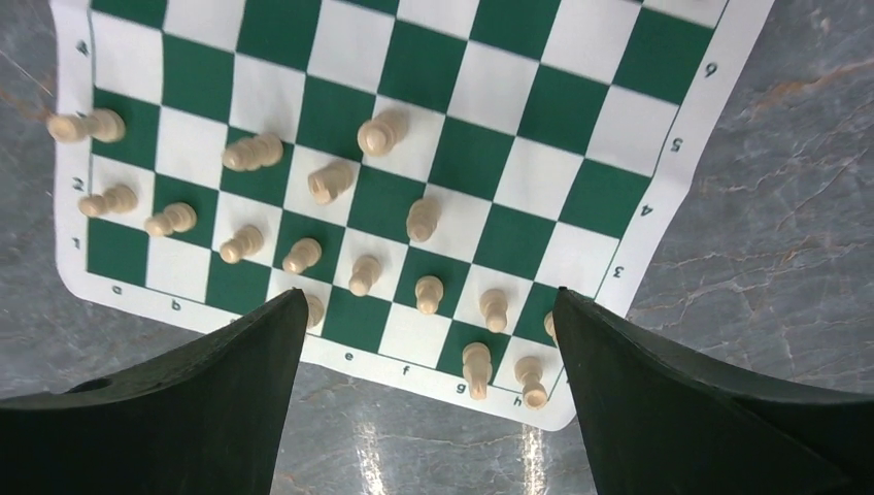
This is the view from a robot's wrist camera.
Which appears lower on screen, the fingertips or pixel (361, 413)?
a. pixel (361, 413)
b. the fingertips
a
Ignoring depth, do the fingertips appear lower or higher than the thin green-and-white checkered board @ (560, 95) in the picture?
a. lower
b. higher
a
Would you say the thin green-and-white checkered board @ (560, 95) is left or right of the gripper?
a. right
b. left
a
